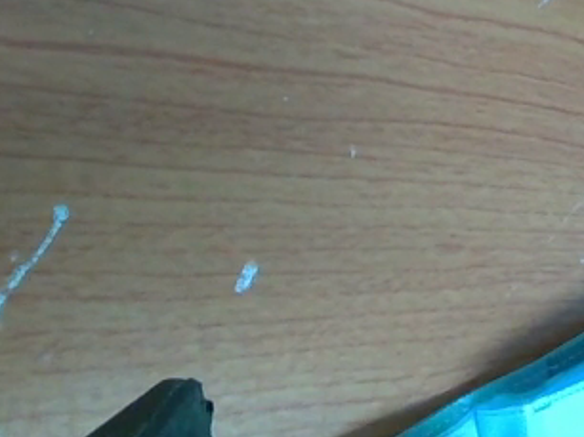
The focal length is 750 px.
Tell me how far into the scene the spot at pixel x=174, y=111 sits, measured from the camera.
Answer: About 0.138 metres.
Tell me how far into the scene the spot at pixel x=302, y=42 sits, measured from the camera.
Answer: About 0.149 metres.
Tell me how far into the scene the spot at pixel x=458, y=428 sits, measured from the camera.
Answer: About 0.161 metres.
Tell me how far into the scene the spot at pixel x=233, y=363 sits, measured from the camera.
Answer: About 0.144 metres.
